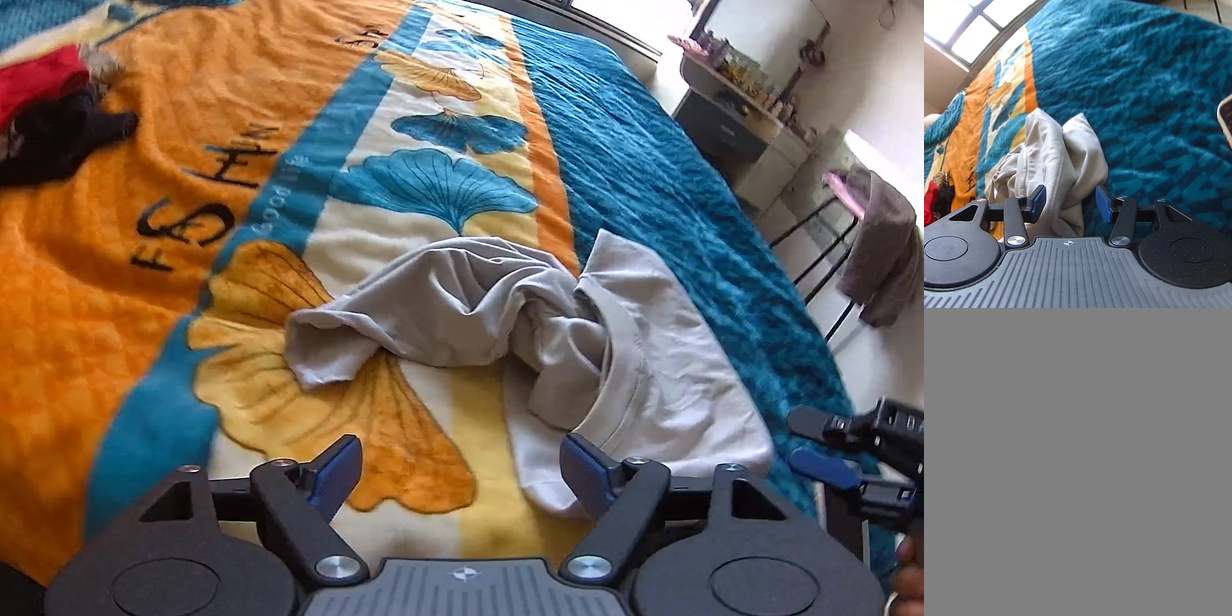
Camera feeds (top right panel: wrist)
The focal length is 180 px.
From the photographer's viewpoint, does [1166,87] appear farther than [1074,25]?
No

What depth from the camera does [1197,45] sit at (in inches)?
7.56

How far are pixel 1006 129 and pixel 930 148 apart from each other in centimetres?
121.4

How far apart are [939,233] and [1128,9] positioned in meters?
0.530

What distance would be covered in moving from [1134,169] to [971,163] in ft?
1.928

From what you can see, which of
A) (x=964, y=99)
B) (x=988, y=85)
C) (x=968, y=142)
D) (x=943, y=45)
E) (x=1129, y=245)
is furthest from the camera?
(x=943, y=45)

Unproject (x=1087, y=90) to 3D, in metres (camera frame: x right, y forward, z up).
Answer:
(0.019, 0.338, 0.126)

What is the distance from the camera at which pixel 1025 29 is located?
107.0 centimetres

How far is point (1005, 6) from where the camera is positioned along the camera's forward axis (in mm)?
1407

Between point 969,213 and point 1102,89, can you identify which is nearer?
point 969,213

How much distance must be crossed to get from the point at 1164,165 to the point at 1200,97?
4.36 inches

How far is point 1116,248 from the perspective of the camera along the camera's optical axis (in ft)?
0.178

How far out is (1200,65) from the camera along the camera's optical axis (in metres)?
0.190

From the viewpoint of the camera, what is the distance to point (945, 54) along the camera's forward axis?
147.3 centimetres

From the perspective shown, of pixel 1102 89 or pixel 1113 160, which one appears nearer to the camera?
pixel 1113 160

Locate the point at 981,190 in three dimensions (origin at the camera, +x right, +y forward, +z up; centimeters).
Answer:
(-27.9, 45.3, -10.9)

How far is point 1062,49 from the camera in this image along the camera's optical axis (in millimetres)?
500

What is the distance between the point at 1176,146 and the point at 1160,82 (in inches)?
4.64

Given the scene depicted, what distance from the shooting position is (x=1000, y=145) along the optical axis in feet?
1.548

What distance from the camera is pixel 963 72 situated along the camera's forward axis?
5.766ft

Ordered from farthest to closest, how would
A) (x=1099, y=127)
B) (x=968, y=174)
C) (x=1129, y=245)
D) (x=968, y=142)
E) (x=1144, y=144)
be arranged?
(x=968, y=142) > (x=968, y=174) > (x=1099, y=127) > (x=1144, y=144) > (x=1129, y=245)

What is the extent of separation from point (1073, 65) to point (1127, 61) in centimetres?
16.5

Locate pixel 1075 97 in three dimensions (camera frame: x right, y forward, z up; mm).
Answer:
(-4, 354, 116)
